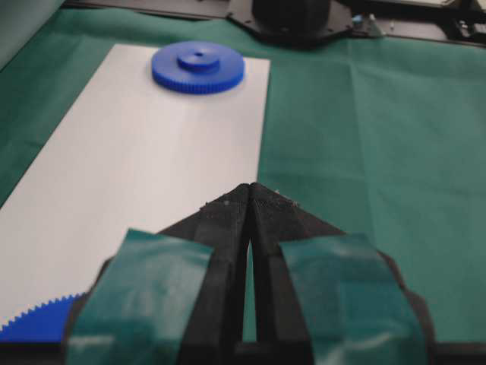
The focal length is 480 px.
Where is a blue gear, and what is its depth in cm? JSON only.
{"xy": [190, 68], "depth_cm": 61.5}
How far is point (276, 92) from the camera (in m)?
0.62
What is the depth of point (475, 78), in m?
0.70
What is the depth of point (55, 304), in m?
0.35
